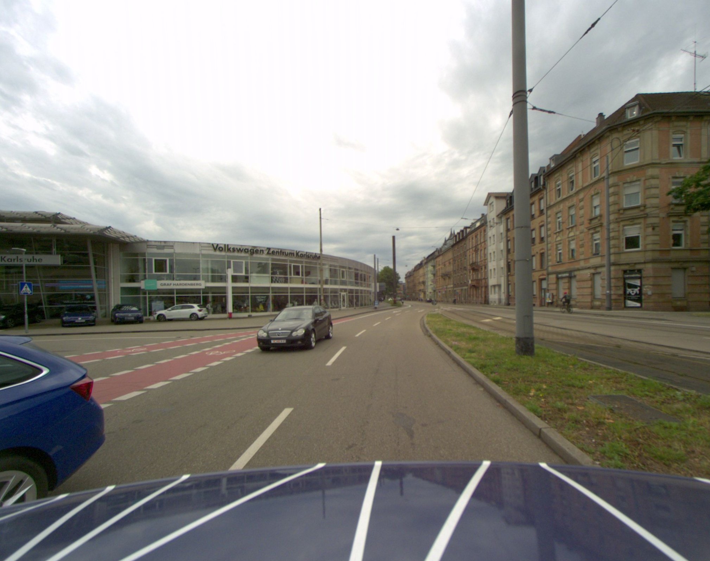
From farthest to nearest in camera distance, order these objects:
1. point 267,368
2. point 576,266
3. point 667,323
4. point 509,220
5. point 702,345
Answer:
point 509,220, point 576,266, point 667,323, point 702,345, point 267,368

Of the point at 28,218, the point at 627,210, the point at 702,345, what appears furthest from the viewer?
the point at 28,218

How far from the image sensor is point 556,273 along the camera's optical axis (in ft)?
112

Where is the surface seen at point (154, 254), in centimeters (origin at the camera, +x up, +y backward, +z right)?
(234, -3186, -1868)

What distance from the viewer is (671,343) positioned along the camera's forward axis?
9651 mm

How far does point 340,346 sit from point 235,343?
5.22m

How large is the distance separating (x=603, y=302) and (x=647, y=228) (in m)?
6.65

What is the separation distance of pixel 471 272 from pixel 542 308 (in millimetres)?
32564

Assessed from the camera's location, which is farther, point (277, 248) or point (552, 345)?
point (277, 248)

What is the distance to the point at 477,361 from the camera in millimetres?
7491

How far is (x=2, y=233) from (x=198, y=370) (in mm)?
28316

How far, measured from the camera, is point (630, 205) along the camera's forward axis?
83.1ft

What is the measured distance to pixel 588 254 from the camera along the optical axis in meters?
28.9

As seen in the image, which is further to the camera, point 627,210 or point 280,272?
point 280,272

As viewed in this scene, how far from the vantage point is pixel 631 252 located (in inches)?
967

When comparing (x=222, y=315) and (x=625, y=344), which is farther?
(x=222, y=315)

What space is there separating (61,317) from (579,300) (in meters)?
44.8

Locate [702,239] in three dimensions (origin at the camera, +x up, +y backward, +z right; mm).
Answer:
(3216, -23346, 27252)

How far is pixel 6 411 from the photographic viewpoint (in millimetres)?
2316

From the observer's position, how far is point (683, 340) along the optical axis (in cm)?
1033

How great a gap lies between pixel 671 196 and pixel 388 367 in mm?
30193

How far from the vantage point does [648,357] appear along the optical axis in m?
7.66

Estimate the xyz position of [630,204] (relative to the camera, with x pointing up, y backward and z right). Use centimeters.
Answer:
(630, -2533, 2284)
